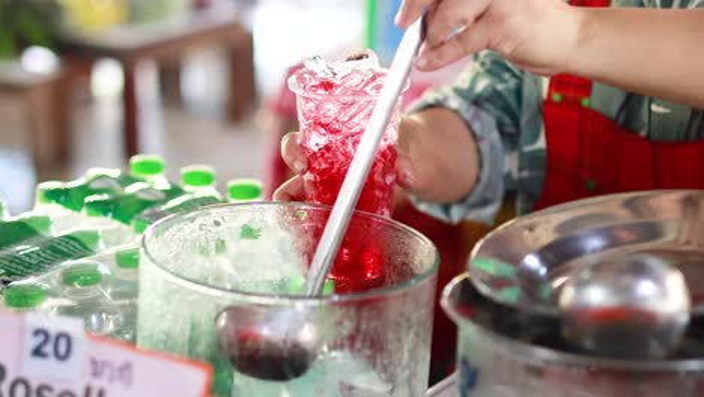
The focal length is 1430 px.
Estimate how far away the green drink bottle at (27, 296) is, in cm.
129.7
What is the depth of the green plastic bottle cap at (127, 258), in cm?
139.7
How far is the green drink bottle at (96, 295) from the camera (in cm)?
136.4
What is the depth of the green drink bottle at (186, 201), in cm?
158.2
